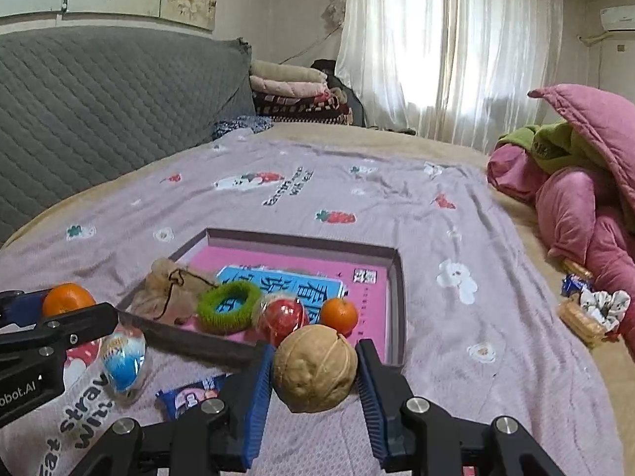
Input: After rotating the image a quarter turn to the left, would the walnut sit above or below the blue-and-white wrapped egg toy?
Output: above
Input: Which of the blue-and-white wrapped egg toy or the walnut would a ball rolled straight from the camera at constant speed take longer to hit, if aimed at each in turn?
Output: the blue-and-white wrapped egg toy
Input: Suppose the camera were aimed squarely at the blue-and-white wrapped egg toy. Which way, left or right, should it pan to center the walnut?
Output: right
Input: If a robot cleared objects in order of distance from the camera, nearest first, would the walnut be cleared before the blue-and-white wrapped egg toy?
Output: yes
